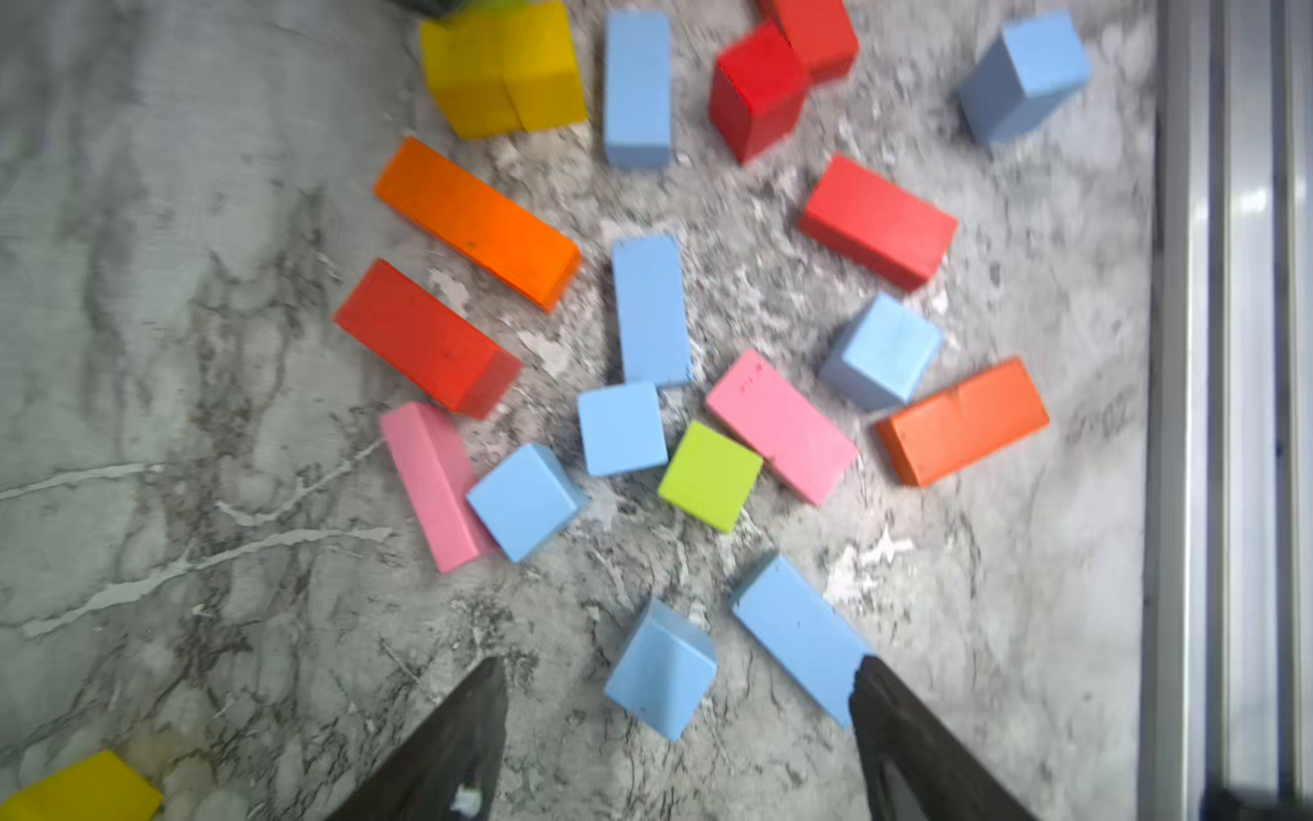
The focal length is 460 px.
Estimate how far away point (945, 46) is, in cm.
21.7
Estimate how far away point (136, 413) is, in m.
0.196
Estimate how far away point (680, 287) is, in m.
0.189
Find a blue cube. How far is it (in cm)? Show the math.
Position in the image: (660, 668)
Endpoints: (626, 645), (703, 695)
Size in the image = sqrt((703 - 626)^2 + (695 - 645)^2) = 92 px
True size ≈ 3.1 cm
Distance = focal length * true size / size in the image = 460 * 3.1 / 92 = 15.5 cm
